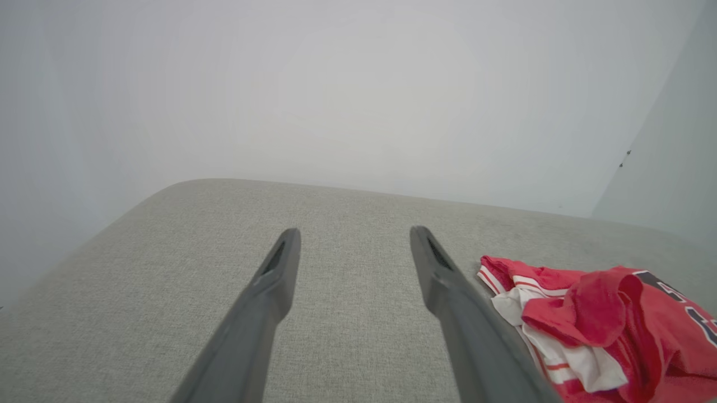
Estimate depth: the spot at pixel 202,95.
0.534 meters.
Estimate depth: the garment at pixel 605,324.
0.195 meters.
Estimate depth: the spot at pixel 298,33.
0.494 meters.
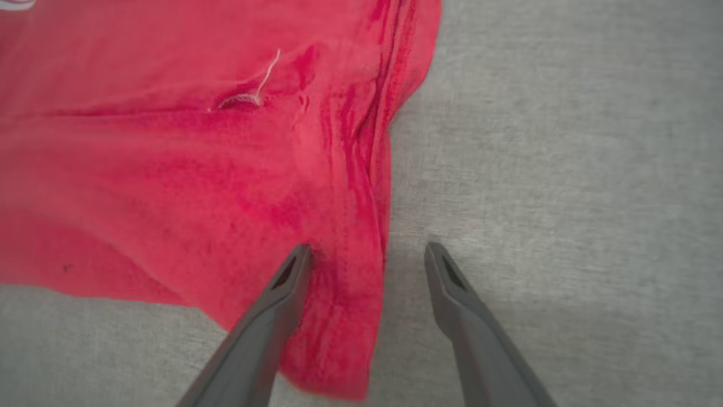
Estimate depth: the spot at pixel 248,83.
0.131 meters.
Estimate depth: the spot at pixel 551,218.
0.106 meters.
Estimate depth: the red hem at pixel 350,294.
0.106 meters.
